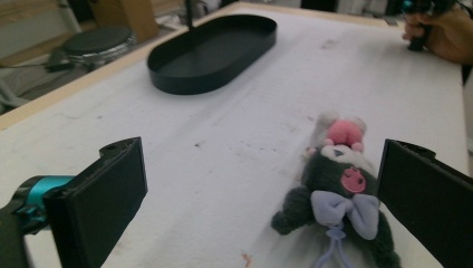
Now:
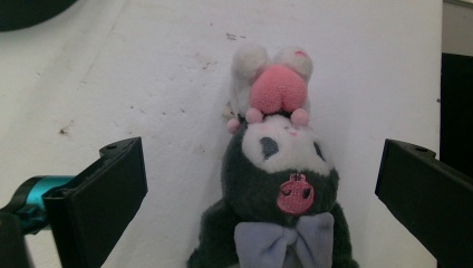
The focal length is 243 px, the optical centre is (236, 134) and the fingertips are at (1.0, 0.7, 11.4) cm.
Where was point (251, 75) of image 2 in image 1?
[329, 122]
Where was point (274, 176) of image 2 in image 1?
[340, 164]
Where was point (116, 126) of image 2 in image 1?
[230, 149]
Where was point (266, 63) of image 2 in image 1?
[338, 118]
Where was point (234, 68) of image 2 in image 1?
[318, 119]
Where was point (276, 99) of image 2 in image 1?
[344, 134]
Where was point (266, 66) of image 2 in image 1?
[338, 119]
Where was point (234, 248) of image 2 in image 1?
[310, 205]
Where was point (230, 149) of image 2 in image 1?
[311, 157]
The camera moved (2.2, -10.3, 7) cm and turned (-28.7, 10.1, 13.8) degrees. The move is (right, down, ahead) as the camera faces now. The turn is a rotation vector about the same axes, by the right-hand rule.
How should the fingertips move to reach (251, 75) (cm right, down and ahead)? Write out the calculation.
Match in image 1: (329, 122)
Lens distortion: small
Corrected for the turn = (329, 122) rotated by (28.7, -10.1, -13.8) degrees = (272, -31)
Disparity in y = -31 - 75 = -106 px
Pixels from centre = -31 - 134 = -165 px
Depth = (focal length × move down - pixels from centre × move ahead) / disparity = (243 × (-10.3) - (-165) × 7) / (-106) = (-2502.9 - (-1155)) / (-106) = -1347.9 / (-106) = 12.7 cm
Right of the camera = (x - centre x) × depth / focal length = (251 - 236) × 12.7 / 243 = 0.8 cm
Down from the camera = (y - centre y) × depth / focal length = (75 - 134) × 12.7 / 243 = -3.1 cm
From the fingertips = (right, down, depth) - fingertips = (0.8, -3.1, 12.7) - (1.0, 0.7, 11.4) = (-0.2, -3.8, 1.3) cm
Between the fingers? no
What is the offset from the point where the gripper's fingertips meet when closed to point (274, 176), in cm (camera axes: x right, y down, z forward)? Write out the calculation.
Match in image 1: (340, 164)
Lens distortion: small
Corrected for the turn = (340, 164) rotated by (28.7, -10.1, -13.8) degrees = (288, 18)
Disparity in y = 18 - 176 = -158 px
Pixels from centre = 18 - 134 = -116 px
Depth = (focal length × move down - pixels from centre × move ahead) / disparity = (243 × (-10.3) - (-116) × 7) / (-158) = (-2502.9 - (-812)) / (-158) = -1690.9 / (-158) = 10.7 cm
Right of the camera = (x - centre x) × depth / focal length = (274 - 236) × 10.7 / 243 = 1.7 cm
Down from the camera = (y - centre y) × depth / focal length = (176 - 134) × 10.7 / 243 = 1.8 cm
From the fingertips = (right, down, depth) - fingertips = (1.7, 1.8, 10.7) - (1.0, 0.7, 11.4) = (0.7, 1.1, -0.7) cm
Between the fingers? yes
